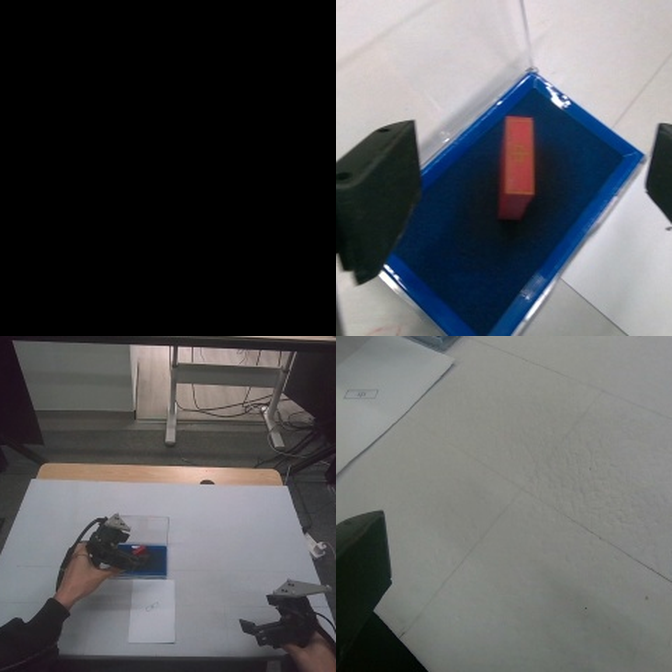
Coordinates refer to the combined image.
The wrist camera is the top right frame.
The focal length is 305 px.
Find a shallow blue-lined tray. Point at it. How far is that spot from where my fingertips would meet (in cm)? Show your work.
Where the fingertips would meet: pixel (527, 155), depth ≈ 10.8 cm
Shallow blue-lined tray: pixel (455, 245), depth ≈ 14.2 cm
Ahead = object depth - fingertip depth = 14.2 - 10.8 = 3.4 cm
Right of the fingertips ≈ -3.2 cm
Down from the fingertips ≈ 4.1 cm
Total distance = sqrt(ahead^2 + right^2 + down^2) = sqrt(3.4^2 + (-3.2)^2 + 4.1^2) = 6.2 cm
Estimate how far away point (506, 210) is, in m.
0.134
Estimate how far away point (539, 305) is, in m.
0.148
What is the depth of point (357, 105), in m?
0.180
